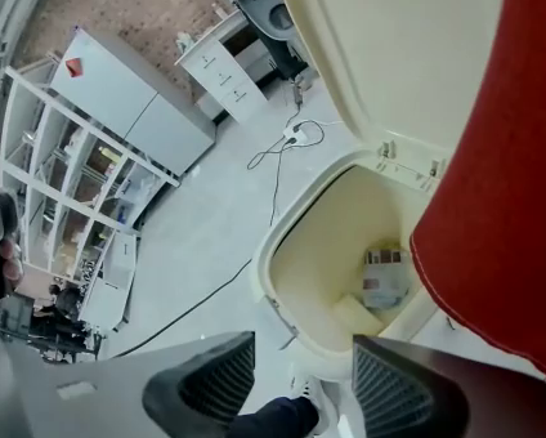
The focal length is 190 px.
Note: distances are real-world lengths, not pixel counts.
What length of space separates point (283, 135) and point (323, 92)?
437mm

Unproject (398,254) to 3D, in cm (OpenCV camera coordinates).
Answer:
(32.0, 8.6, 43.0)

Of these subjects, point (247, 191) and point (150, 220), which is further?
point (150, 220)

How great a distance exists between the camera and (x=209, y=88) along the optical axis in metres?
1.48

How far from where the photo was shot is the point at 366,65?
0.15 meters

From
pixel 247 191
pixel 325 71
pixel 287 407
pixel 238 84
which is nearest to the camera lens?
pixel 325 71

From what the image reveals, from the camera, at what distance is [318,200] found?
0.944 feet

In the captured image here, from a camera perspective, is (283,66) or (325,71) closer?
(325,71)

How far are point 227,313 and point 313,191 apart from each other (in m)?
0.77

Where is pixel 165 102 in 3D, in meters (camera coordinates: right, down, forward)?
(-0.899, -0.968, 1.443)

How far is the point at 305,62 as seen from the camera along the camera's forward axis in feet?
5.16

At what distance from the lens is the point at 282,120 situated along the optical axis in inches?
51.11

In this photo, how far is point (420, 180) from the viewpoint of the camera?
0.19 metres

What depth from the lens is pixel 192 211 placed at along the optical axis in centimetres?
147.1

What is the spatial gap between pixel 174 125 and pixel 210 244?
3.910 feet

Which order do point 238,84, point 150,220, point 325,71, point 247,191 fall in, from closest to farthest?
point 325,71 → point 247,191 → point 238,84 → point 150,220

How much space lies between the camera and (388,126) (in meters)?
0.20

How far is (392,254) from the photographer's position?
44.0 cm

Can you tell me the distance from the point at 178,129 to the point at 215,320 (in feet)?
5.25

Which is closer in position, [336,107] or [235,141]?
[336,107]

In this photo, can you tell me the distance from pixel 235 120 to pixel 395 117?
1.99 meters

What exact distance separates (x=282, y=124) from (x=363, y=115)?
1.17 m

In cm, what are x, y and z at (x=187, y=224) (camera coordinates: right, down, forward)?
(-64.3, 3.5, 143.0)
